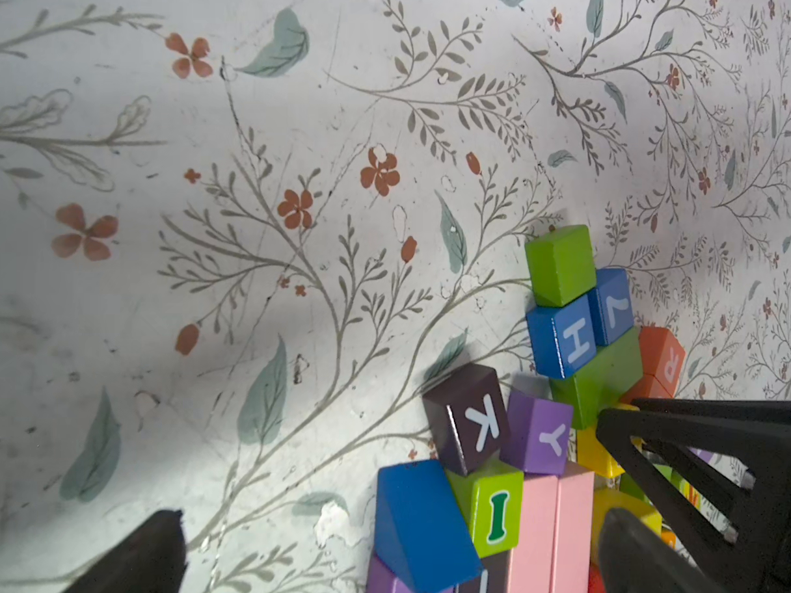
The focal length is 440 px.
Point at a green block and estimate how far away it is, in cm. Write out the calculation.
Position in the image: (560, 268)
Opposite edges: (555, 230), (569, 302)
Size in the image = sqrt((569 - 555)^2 + (302 - 230)^2) = 73 px
Real size: about 3.3 cm
Depth = focal length * real size / size in the image = 440 * 3.3 / 73 = 19.9 cm
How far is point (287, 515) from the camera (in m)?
0.148
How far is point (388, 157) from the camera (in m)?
0.169
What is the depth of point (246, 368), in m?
0.140
